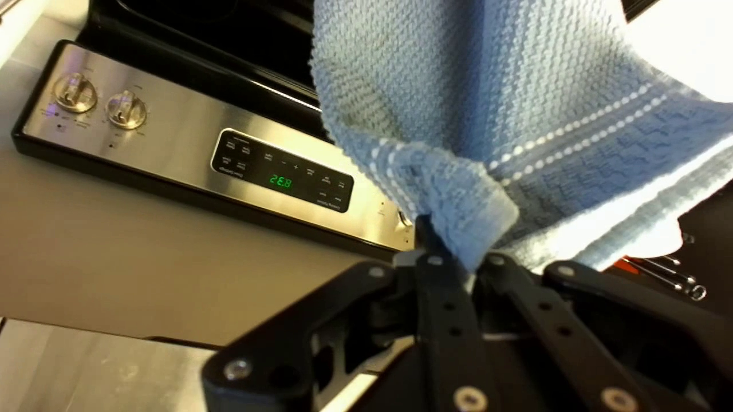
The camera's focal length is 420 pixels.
The camera sees pixel (x=453, y=35) at a depth of 0.176 m.
As the crow flies, pixel (x=339, y=221) to pixel (x=453, y=35) is 0.593 m.
Depth comparison of pixel (x=435, y=303) and pixel (x=339, y=221): the farther is pixel (x=339, y=221).
The straight-line distance between pixel (x=613, y=363) and pixel (x=67, y=241) is 0.713 m.
The depth of pixel (x=217, y=326) is 0.659 m.
The distance from pixel (x=355, y=278) to pixel (x=435, y=303) is 0.026 m.
In this image, the depth of pixel (x=613, y=363) is roughly 0.078 m.
